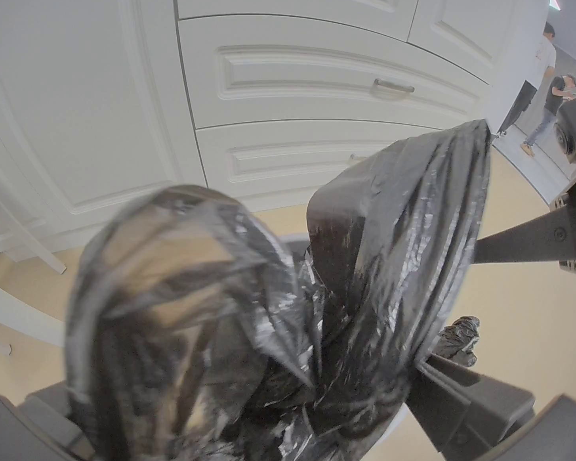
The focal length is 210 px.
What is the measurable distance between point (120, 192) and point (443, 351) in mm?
718

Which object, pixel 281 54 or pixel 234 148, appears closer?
pixel 281 54

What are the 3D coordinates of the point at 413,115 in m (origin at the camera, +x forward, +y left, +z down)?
(0.430, -0.315, -0.289)

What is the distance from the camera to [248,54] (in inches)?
10.15

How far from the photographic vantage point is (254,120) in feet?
1.162

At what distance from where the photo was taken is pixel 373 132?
44.9 cm

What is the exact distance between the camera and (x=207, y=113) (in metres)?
0.315

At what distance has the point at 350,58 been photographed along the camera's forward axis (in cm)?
29.6

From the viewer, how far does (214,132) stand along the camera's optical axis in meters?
0.347

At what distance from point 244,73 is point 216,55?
0.054 metres

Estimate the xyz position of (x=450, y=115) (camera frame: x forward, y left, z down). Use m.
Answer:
(0.449, -0.463, -0.330)

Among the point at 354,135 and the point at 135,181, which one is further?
the point at 354,135

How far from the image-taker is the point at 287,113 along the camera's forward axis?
14.23 inches

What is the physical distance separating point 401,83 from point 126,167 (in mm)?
595

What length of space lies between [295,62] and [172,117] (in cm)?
22.9

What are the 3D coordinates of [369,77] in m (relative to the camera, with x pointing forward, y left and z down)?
(0.334, -0.161, -0.300)

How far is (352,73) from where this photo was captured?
0.323 meters

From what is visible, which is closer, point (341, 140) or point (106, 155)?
point (106, 155)

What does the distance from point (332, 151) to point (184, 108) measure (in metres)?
0.329

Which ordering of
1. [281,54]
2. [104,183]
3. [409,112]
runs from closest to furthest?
[281,54] → [104,183] → [409,112]

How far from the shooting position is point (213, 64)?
253 millimetres

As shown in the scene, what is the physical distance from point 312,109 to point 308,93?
3.5 centimetres

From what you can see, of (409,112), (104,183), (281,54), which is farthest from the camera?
(409,112)
